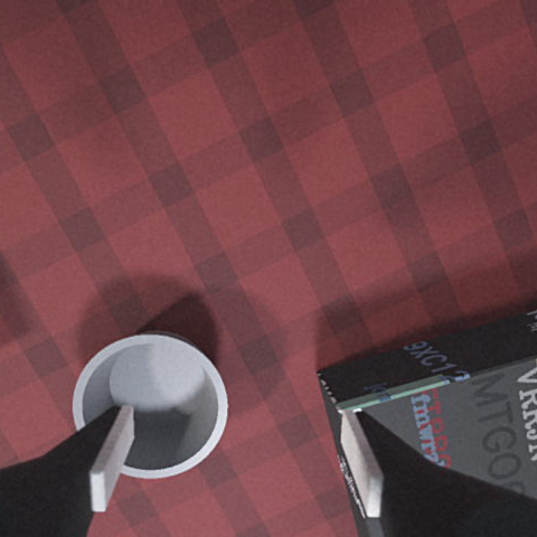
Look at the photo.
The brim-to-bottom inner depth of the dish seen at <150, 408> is 20 millimetres.
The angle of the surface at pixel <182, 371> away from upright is 90 degrees.
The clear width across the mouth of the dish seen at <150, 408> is 46 millimetres.
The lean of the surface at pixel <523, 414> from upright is 90 degrees.
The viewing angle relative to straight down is 12 degrees.
